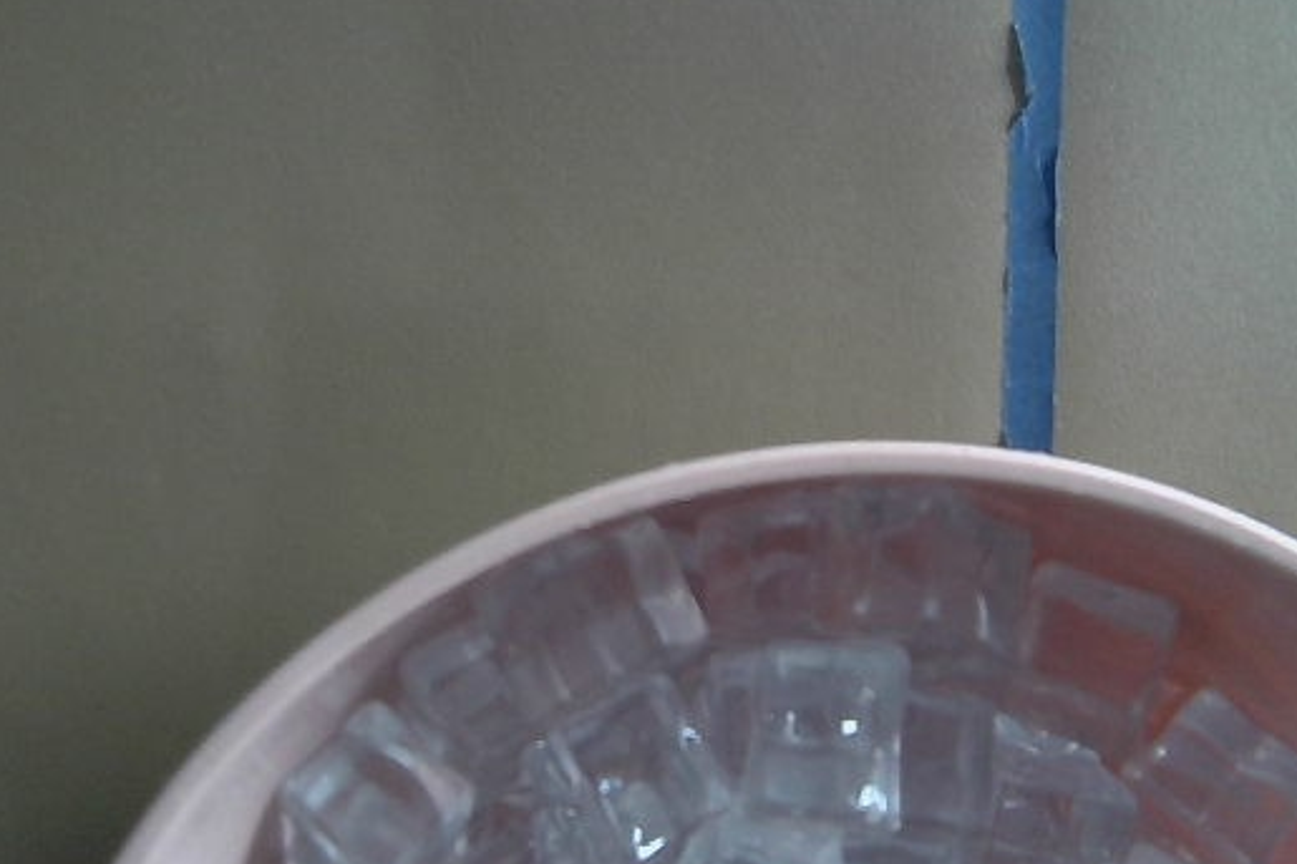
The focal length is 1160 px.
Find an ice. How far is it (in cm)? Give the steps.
Position in the image: (1220, 787)
Edge pixels: (1163, 733), (1283, 840)
Apparent size = sqrt((1283 - 1163)**2 + (840 - 733)**2) = 161 px
Physical size ~ 2.4 cm
Distance from the camera = focal length * physical size / apparent size = 1160 * 2.4 / 161 = 17.3 cm
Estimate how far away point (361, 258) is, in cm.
22.3
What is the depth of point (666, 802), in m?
0.171
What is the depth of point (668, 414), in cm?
22.7
